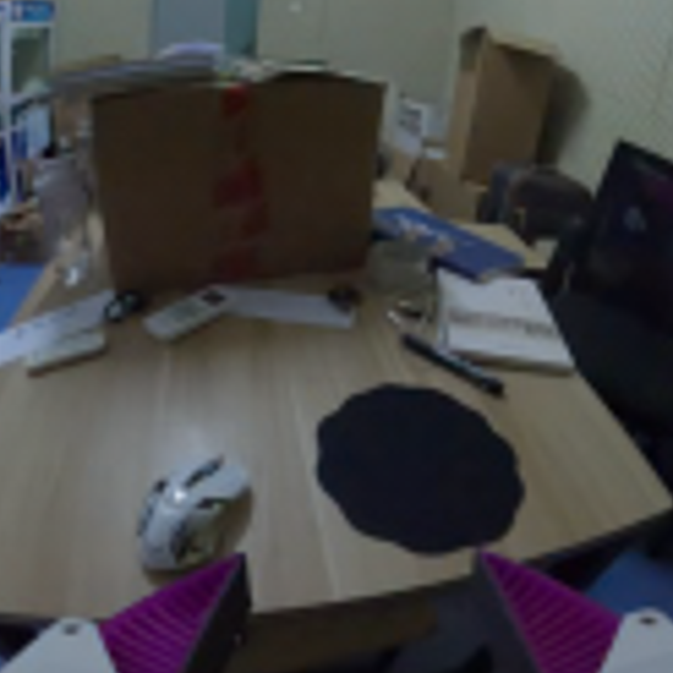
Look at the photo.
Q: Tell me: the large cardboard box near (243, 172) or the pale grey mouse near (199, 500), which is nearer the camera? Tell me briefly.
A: The pale grey mouse is in front.
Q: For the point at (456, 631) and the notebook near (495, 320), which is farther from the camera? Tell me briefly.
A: The point at (456, 631) lies farther out.
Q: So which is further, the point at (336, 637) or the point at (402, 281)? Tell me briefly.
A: That would be the point at (402, 281).
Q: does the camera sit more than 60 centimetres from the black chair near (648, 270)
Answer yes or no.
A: Yes
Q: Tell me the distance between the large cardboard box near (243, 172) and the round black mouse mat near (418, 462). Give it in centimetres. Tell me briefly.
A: Estimated: 45.2 centimetres.
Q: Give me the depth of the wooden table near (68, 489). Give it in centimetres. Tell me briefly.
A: Looks like 39.1 centimetres.
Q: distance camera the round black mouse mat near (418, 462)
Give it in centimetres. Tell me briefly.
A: 44.7 centimetres.
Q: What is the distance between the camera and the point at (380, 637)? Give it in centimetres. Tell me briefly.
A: 57.6 centimetres, roughly.
